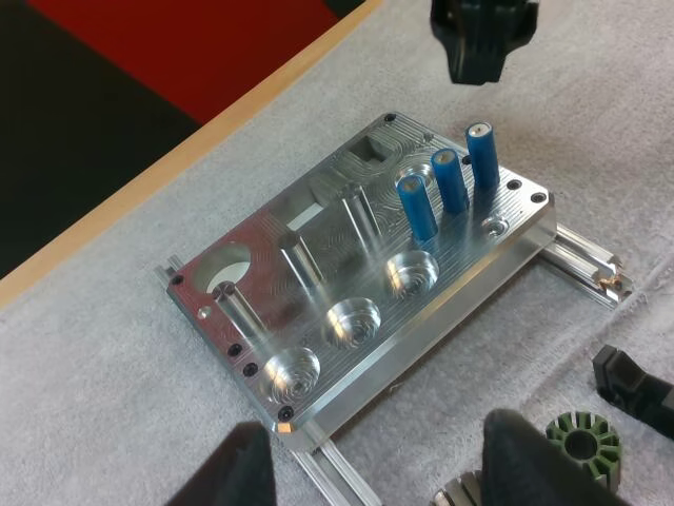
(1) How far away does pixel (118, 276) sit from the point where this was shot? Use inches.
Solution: Approx. 23.1 inches
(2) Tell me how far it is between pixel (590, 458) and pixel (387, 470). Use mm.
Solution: Approx. 122 millimeters
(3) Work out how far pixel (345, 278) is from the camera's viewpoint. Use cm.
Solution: Approx. 43.3 centimeters
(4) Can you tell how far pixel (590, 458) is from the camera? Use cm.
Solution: Approx. 33.6 centimeters
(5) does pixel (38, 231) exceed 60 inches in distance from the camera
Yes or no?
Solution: No
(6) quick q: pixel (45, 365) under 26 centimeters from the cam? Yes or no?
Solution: No
